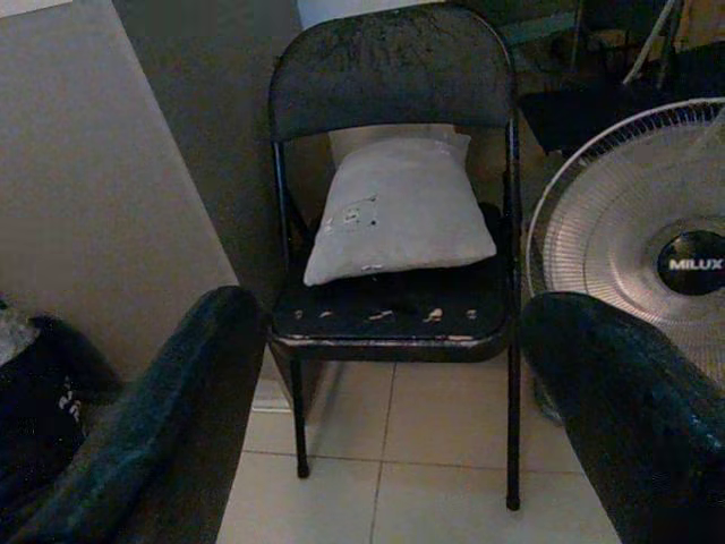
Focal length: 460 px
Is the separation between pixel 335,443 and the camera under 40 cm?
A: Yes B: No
B: No
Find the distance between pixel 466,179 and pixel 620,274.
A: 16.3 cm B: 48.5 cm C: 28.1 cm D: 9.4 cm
C: 28.1 cm
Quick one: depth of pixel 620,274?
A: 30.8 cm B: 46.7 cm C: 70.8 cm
C: 70.8 cm
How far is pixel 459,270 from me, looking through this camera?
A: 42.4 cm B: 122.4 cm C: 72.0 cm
C: 72.0 cm
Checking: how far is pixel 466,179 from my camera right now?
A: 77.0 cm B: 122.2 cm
A: 77.0 cm
